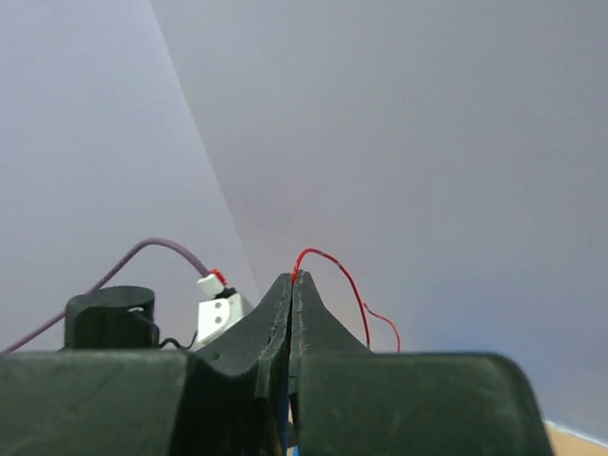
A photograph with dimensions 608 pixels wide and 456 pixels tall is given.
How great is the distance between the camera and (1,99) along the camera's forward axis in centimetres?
55.0

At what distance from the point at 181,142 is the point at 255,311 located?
71.7 centimetres

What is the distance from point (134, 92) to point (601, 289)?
748mm

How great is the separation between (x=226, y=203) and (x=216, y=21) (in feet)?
1.168

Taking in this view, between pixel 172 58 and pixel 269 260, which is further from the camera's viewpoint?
pixel 269 260

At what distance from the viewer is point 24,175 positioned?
58.0 cm

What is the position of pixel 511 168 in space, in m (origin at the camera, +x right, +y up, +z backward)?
(0.242, 0.070, -0.453)

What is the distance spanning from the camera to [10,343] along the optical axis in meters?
0.592

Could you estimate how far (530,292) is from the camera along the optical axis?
0.512m

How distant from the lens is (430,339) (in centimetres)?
67.6

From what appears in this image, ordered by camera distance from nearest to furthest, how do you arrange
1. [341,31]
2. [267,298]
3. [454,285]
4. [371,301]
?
[267,298], [341,31], [454,285], [371,301]

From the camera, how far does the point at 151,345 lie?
0.344m

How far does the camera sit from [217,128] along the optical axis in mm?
777

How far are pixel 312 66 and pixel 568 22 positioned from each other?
1.023 feet

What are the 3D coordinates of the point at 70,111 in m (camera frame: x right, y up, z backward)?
(-0.363, 0.182, -0.613)

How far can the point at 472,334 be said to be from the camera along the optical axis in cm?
61.0

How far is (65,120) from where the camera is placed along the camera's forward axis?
0.610 metres

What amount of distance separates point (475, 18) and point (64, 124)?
0.589m

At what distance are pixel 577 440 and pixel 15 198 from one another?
2.938 ft

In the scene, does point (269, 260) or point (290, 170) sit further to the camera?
point (269, 260)

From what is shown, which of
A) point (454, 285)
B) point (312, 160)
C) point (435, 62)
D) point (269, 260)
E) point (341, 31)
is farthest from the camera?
point (269, 260)

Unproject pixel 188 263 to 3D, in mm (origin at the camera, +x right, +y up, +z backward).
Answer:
(-235, -73, -802)
